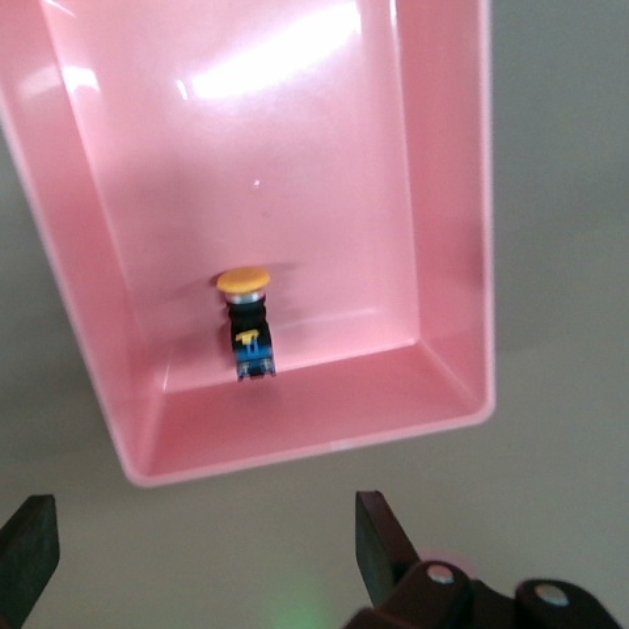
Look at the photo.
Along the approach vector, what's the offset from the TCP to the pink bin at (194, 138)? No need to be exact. Approx. 8 inches
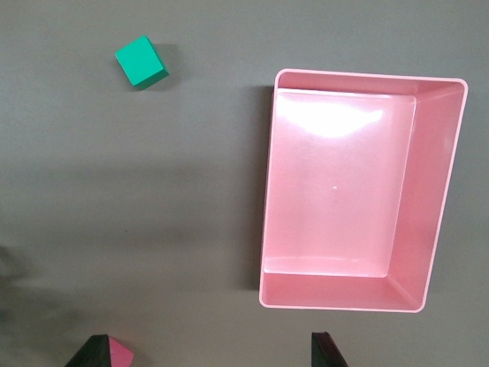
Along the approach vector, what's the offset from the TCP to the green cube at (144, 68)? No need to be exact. Approx. 12 inches
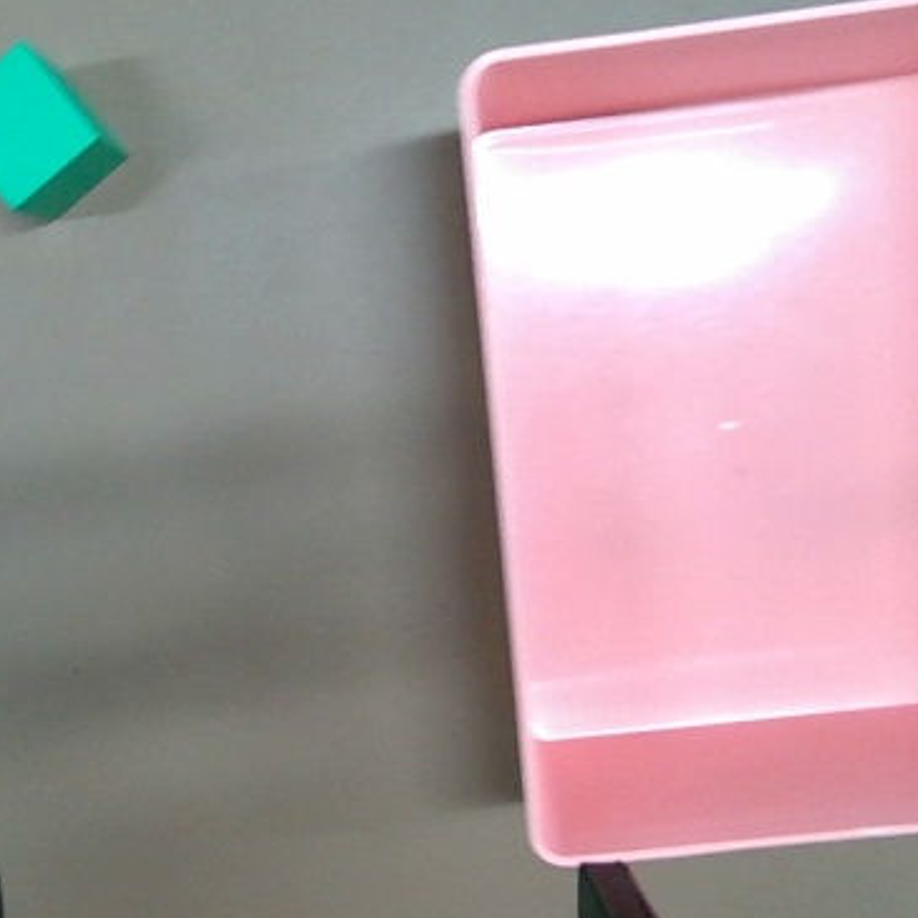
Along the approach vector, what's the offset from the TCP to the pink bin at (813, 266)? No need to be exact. Approx. 12 inches
